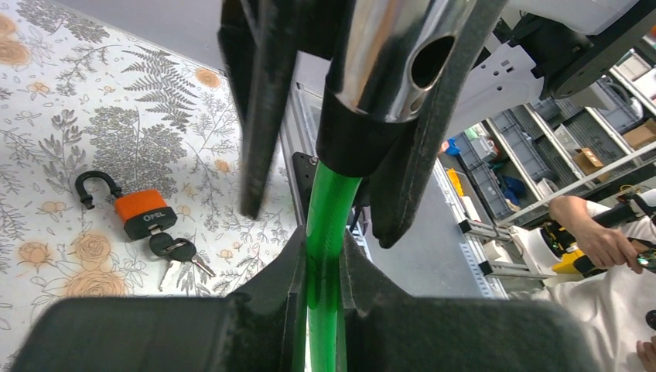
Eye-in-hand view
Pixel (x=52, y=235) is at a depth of 284 mm.
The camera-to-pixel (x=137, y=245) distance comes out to 323 mm.
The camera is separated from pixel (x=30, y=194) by 290 mm.
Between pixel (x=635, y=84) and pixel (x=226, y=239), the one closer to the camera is pixel (x=226, y=239).
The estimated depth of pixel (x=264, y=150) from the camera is 71 mm.
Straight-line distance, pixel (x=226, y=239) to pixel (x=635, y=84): 3865 mm.
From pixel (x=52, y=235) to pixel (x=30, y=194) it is 43 mm.
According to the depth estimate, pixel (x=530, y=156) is 3632 mm from the camera.
